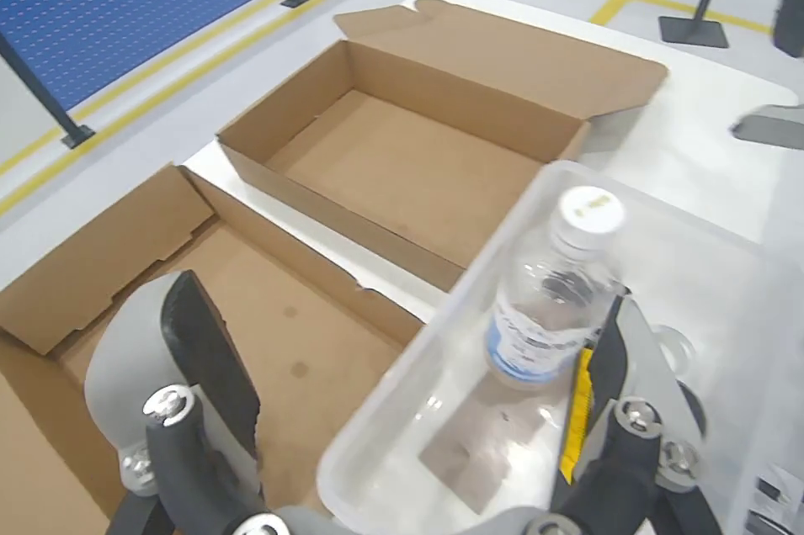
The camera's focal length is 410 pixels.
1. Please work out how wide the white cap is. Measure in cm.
2.7 cm.
